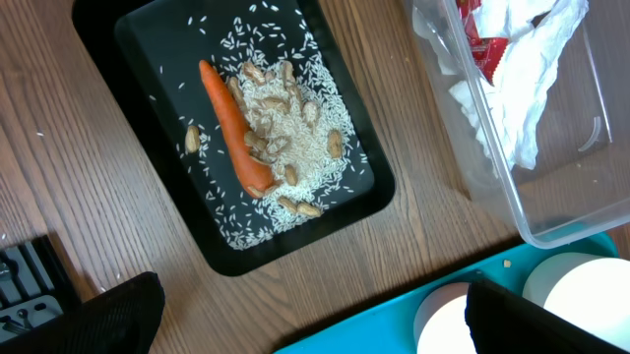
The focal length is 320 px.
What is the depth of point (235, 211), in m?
0.327
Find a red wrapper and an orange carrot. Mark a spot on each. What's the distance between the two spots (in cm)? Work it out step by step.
Red wrapper: pixel (486, 47), depth ~ 26.3 cm
Orange carrot: pixel (254, 175), depth ~ 30.4 cm
Gap in the image plane ~ 22.6 cm
Depth gap = 30.4 - 26.3 = 4.1 cm
Total distance = sqrt(gap in the image plane**2 + depth gap**2) = sqrt(22.6**2 + 4.1**2) = 23.0 cm
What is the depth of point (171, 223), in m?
0.328
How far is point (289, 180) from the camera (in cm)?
31.6
